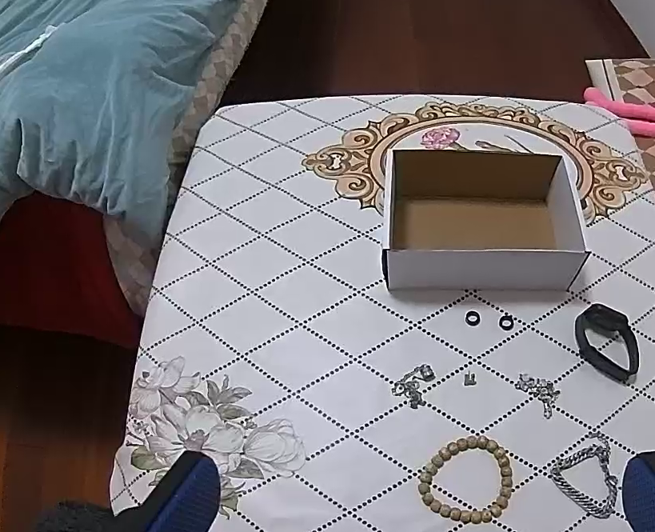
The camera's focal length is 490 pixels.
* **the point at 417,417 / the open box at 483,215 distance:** 225mm
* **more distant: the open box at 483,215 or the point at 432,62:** the point at 432,62
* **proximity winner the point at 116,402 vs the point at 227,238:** the point at 227,238
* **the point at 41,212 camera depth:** 560mm
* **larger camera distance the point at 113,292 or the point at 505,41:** the point at 505,41
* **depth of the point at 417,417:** 398mm
